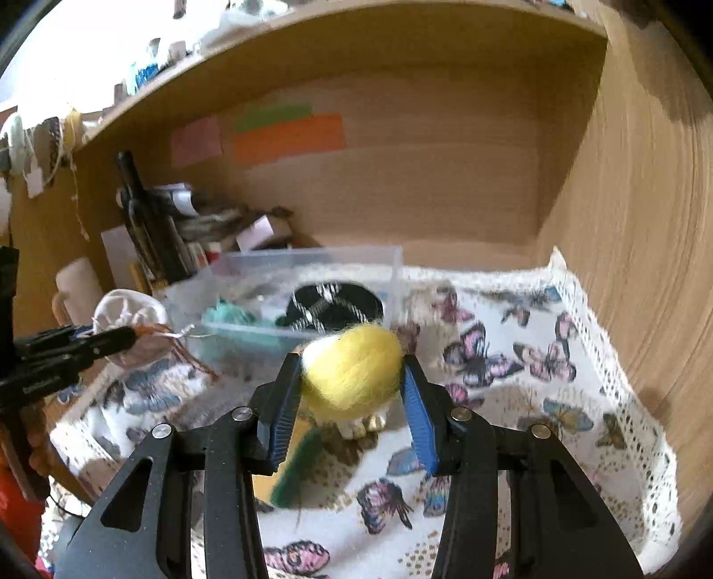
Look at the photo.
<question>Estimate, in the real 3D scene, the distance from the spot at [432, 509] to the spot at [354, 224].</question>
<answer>approx. 16.5 in</answer>
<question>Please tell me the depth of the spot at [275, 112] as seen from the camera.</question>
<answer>approx. 14.9 in</answer>
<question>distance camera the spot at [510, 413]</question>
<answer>approx. 7.2 in</answer>
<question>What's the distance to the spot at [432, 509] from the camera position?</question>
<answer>approx. 5.1 in</answer>
